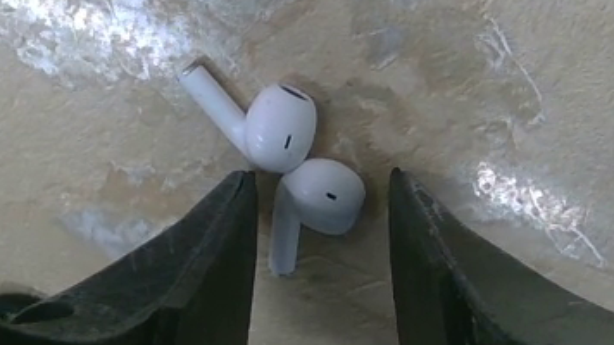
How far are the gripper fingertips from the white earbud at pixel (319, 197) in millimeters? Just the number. 6
